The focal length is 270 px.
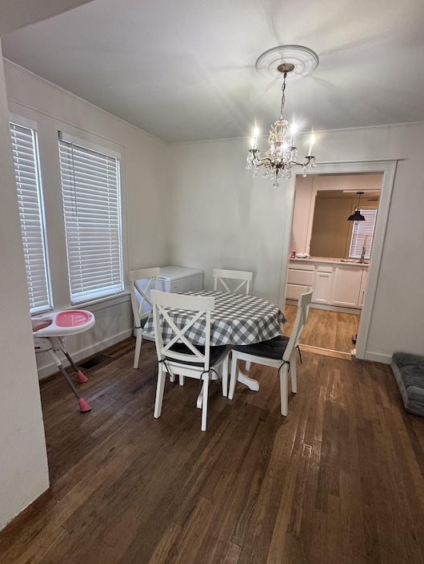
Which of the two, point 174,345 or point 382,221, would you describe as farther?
point 382,221

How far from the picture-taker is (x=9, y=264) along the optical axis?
116 centimetres

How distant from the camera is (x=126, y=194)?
126 inches

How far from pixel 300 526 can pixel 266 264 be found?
8.69 feet

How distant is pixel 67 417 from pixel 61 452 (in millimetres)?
347

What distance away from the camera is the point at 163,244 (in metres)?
3.96

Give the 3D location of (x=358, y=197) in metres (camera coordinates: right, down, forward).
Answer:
(3.26, -1.86, 5.88)

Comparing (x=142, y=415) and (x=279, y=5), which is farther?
(x=142, y=415)

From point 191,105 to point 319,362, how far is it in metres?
2.98

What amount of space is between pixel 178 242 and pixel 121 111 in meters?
1.73

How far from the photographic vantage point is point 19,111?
7.03ft

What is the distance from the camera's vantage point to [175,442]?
178 cm

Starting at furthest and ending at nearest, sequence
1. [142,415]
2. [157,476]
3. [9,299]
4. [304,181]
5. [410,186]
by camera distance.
[304,181] → [410,186] → [142,415] → [157,476] → [9,299]

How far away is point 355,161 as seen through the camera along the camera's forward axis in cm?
288

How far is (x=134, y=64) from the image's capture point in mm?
1916

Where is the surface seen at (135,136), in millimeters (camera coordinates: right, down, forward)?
(-901, -1727, 3242)

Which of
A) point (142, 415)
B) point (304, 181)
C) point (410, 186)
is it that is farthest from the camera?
point (304, 181)

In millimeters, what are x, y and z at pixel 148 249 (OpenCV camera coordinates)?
(-861, -432, 3671)

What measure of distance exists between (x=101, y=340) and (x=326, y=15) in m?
3.26

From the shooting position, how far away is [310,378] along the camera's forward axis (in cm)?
266

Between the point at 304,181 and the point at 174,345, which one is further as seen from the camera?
the point at 304,181

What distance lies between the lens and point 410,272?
2799 millimetres

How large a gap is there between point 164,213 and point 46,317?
2257mm
